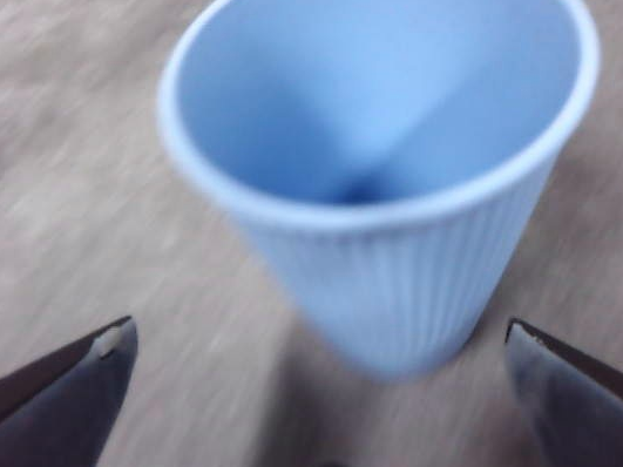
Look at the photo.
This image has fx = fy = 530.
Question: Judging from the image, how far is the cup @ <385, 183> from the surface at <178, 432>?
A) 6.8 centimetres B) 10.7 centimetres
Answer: B) 10.7 centimetres

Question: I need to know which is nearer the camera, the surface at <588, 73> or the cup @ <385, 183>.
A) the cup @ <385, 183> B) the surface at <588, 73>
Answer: B) the surface at <588, 73>

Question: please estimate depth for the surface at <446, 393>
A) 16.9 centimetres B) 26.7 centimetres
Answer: A) 16.9 centimetres

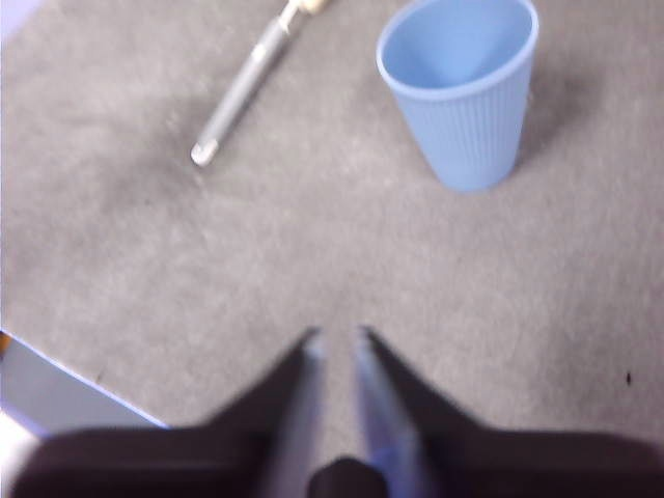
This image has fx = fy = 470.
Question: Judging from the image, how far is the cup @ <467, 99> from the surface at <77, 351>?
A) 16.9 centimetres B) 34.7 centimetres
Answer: B) 34.7 centimetres

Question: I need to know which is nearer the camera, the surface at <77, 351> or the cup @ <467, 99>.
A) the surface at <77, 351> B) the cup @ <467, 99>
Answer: B) the cup @ <467, 99>

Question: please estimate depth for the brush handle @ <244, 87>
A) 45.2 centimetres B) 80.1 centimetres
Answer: A) 45.2 centimetres

